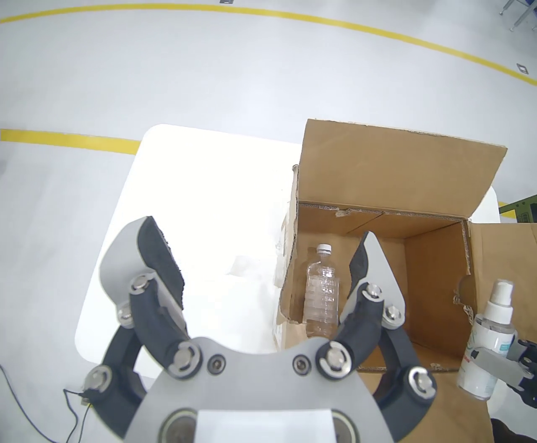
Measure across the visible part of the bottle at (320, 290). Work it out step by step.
True span ≈ 6.2 cm
Opposite edges: (305, 290), (338, 291)
Apparent span = √((338 − 305)² + (291 − 290)²) = 33 px
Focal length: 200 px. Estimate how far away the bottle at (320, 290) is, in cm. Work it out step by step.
Depth = focal length × true span / apparent span = 200 × 6.2 / 33 = 37.6 cm
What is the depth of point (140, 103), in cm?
128.0
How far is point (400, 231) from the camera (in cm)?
41.1
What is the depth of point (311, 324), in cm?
38.2
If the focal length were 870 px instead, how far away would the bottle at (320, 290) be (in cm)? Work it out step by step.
Depth = focal length × true span / apparent span = 870 × 6.2 / 33 = 163.5 cm
